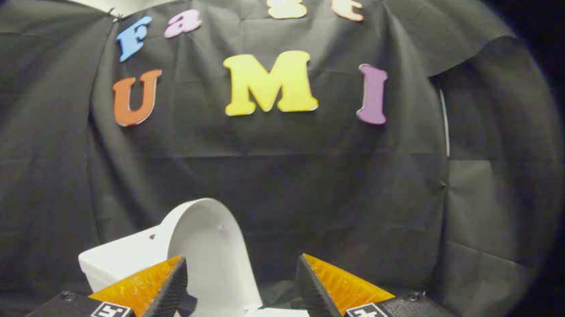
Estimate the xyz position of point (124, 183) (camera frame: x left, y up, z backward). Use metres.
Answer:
(0.817, -0.139, -0.913)

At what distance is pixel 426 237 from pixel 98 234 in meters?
1.778

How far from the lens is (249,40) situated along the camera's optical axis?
0.945 m

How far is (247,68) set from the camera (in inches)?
36.85

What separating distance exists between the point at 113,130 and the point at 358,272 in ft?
5.226

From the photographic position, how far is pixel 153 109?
956 millimetres

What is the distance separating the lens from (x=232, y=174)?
0.962 m

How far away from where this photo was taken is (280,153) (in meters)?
0.947

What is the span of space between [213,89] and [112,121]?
628 mm

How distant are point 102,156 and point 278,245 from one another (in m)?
1.110

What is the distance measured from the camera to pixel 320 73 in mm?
931

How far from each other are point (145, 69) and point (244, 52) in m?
0.564

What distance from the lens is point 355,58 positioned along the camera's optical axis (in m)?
0.920

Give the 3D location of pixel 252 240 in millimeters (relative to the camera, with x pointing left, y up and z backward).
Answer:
(134, -449, -967)

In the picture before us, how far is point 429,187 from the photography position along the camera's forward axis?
85.6cm

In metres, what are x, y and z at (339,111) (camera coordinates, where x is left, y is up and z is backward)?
(-0.260, 0.241, -0.932)

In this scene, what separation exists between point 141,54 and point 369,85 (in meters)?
1.253

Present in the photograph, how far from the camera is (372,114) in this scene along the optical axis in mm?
921
